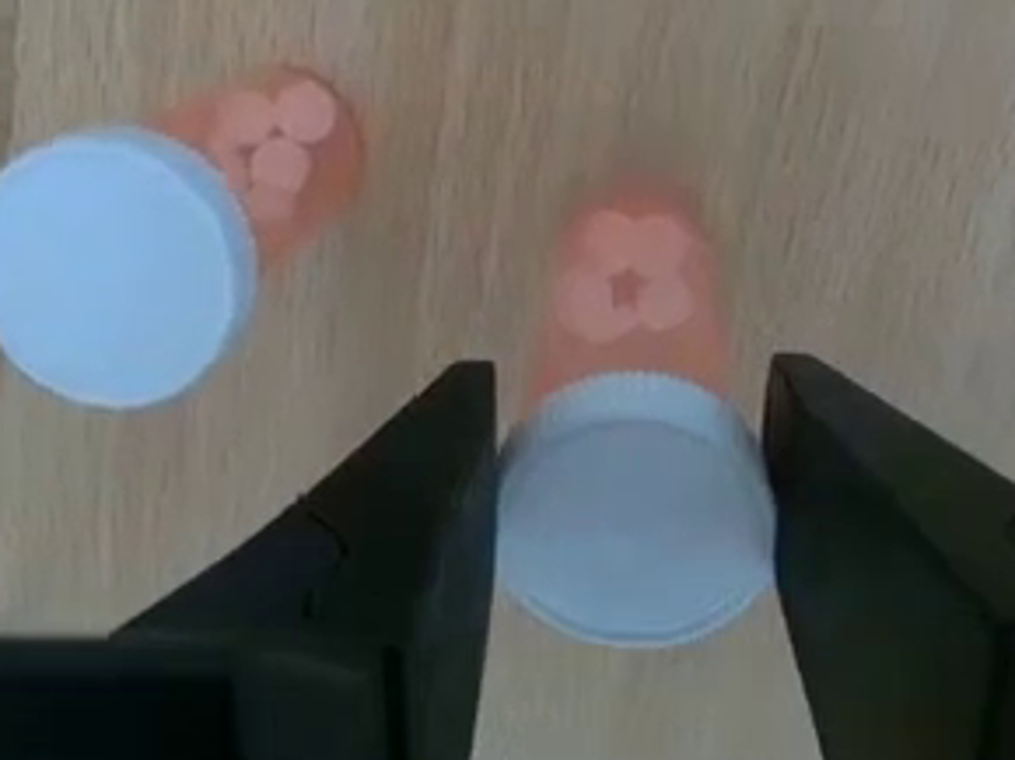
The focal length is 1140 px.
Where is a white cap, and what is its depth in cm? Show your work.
Position in the image: (117, 250)
Opposite edges: (113, 131), (113, 404)
Apparent size = 404 − 131 = 273 px
Physical size ≈ 2.6 cm
Distance from the camera = focal length × physical size ÷ apparent size = 1140 × 2.6 ÷ 273 = 10.9 cm
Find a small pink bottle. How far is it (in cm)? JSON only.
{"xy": [635, 495], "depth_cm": 9.6}
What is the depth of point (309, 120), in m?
0.158
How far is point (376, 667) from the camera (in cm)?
6.3
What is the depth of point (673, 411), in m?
0.095
